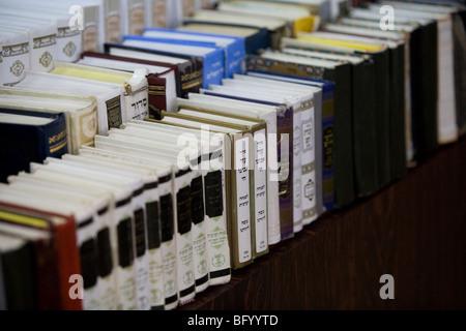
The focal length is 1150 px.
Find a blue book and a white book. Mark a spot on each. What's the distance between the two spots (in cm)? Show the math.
Blue book: pixel (323, 130), depth ≈ 188.5 cm
White book: pixel (179, 210), depth ≈ 160.9 cm
Offset across the image ≈ 25.2 cm
Depth offset = 188.5 - 160.9 = 27.6 cm
Total distance = √(offset across the image² + depth offset²) = √(25.2² + 27.6²) = 37.4 cm
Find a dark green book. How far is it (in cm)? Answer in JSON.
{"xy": [340, 110], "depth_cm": 191.2}
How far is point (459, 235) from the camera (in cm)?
235.2
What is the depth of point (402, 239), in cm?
214.7
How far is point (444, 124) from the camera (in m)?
2.211
